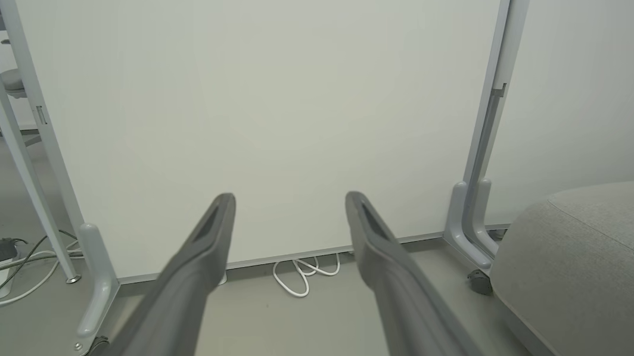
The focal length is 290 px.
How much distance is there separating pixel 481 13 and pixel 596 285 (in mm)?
571

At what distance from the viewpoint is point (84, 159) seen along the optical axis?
57.1cm

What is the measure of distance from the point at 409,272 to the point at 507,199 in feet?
3.297

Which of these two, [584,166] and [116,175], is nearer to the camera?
[116,175]

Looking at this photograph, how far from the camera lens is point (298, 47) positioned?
1.942 feet

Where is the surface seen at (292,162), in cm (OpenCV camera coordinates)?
(-5.9, -3.6, 68.7)

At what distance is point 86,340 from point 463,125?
0.994 meters

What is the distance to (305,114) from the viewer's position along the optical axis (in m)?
0.650

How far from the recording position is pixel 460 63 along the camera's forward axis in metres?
0.692

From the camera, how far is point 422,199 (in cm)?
82.6

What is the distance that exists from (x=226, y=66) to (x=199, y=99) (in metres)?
0.086

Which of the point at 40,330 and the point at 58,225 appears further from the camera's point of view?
the point at 58,225

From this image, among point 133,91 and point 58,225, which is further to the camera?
point 58,225

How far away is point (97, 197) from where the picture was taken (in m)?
0.609

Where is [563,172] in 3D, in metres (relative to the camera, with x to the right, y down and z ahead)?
(0.754, -0.017, 0.914)

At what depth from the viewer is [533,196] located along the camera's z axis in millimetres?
925

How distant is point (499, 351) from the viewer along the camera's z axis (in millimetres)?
627

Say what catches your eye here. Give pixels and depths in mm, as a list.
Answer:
- partition panel (275, 93): 616 mm
- seat (603, 261): 427 mm
